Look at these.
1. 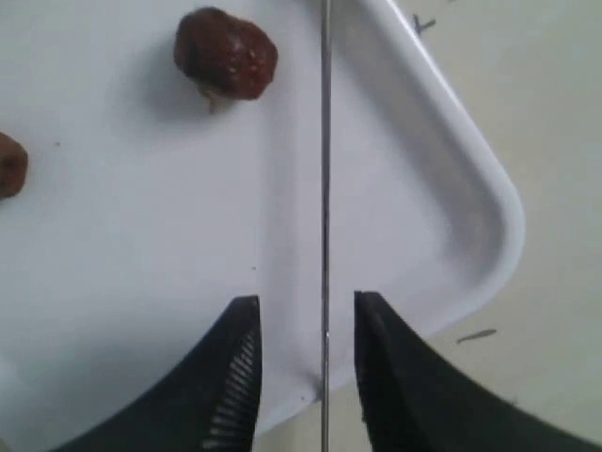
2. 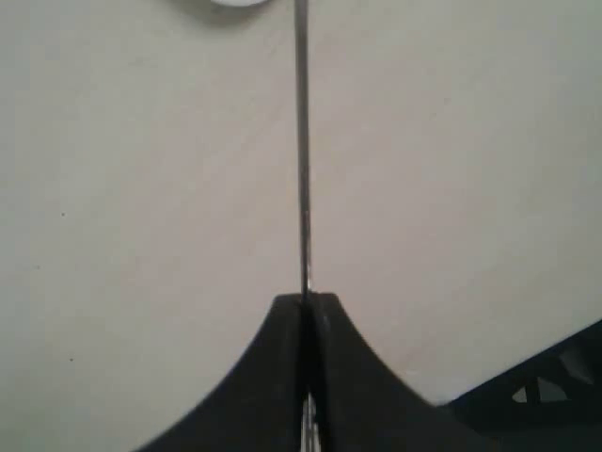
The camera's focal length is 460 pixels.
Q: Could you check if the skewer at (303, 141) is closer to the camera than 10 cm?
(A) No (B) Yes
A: A
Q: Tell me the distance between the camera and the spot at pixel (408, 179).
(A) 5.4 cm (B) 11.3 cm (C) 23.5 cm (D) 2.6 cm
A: C
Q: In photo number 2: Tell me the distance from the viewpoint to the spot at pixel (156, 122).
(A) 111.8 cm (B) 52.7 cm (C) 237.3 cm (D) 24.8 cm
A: D
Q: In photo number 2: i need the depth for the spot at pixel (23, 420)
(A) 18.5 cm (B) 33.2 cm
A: B
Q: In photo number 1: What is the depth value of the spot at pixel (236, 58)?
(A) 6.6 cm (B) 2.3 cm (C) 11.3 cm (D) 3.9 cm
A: C
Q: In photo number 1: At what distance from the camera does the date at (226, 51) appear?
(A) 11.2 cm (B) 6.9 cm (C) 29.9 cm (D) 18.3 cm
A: A
